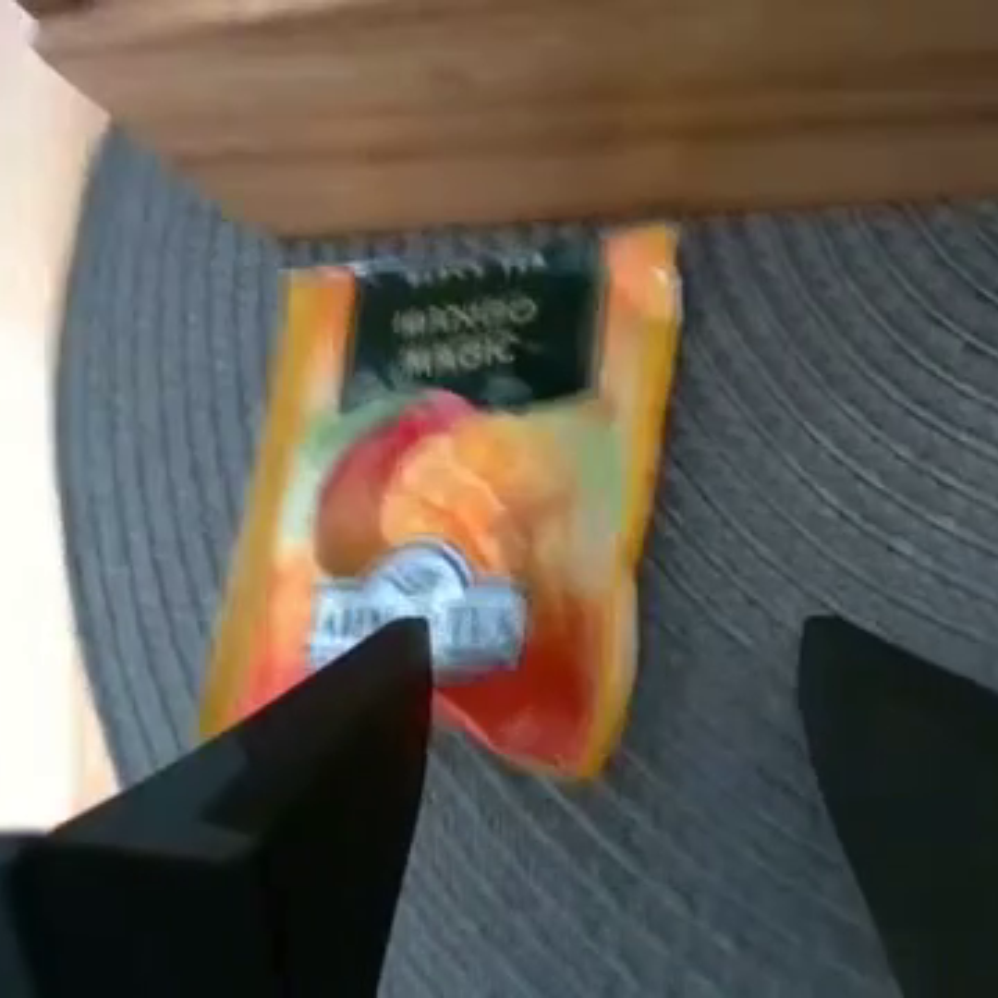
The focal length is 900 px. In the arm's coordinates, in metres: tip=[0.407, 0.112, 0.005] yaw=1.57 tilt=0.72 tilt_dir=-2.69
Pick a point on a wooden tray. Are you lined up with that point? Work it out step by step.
Wooden tray: pixel (758, 101)
Spot straight below the gripper: (635, 668)
Offset right in the picture ≈ 0.023 m
Offset up in the picture ≈ 0.062 m
Picture right, in the arm's axes = (cos(yaw), sin(yaw)) = (cos(1.57), sin(1.57)) = (0.001, 1.000)
Picture up, in the arm's axes = (-sin(yaw), cos(yaw)) = (-1.000, 0.001)
Move = offset right * picture right + offset up * picture up = 0.023 * (0.001, 1.000) + 0.062 * (-1.000, 0.001) = (-0.062, 0.023) m
Target = tip + move = (0.407, 0.112) + (-0.062, 0.023) = (0.345, 0.135) m
Length of the move = sqrt((-0.062)^2 + 0.023^2) = 0.066 m
Lined up (within 0.02 m)? 0.066 >= 0.02, so no
